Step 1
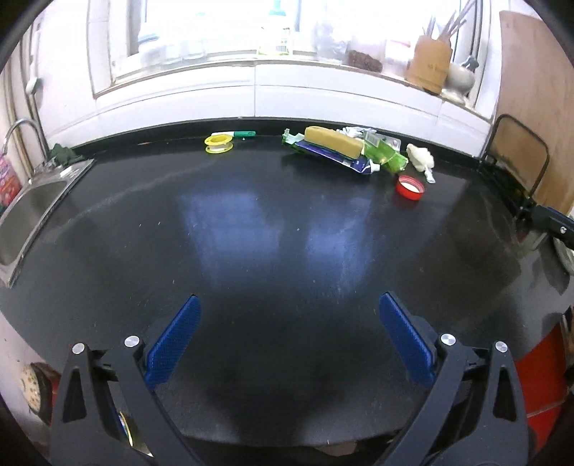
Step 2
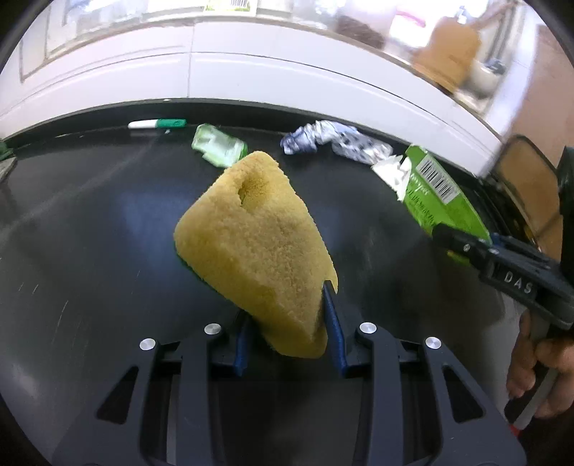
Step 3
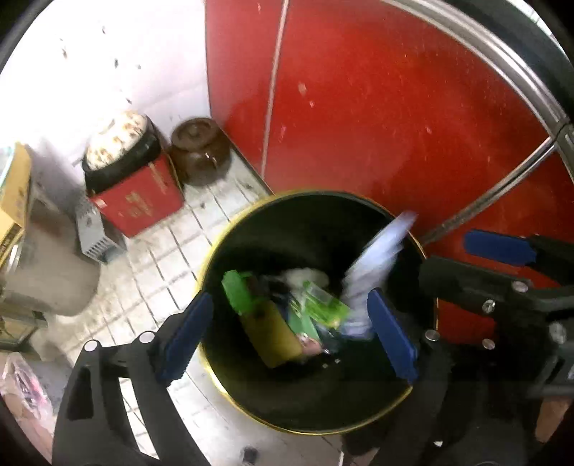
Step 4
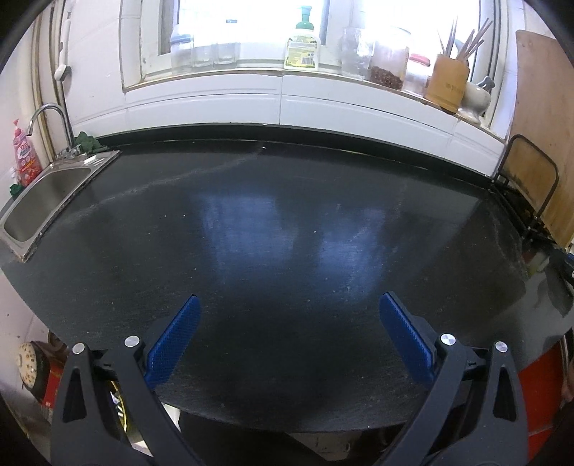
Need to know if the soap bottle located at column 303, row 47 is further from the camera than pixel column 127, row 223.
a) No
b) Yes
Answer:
b
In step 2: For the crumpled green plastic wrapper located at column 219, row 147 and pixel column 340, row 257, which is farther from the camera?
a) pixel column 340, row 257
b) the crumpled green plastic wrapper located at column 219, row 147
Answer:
b
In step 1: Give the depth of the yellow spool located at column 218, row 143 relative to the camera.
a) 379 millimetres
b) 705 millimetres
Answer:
a
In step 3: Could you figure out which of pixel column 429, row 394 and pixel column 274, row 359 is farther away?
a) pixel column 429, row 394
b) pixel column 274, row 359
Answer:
b
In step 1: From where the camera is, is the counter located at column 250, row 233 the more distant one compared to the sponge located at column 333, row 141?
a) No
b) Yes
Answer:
a
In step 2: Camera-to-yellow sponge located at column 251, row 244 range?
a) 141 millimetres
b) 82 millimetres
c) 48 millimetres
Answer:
b
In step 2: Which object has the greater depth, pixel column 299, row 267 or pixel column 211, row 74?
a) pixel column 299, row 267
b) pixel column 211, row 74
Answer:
b
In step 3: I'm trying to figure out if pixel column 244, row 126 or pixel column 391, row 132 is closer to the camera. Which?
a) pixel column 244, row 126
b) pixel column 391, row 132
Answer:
b
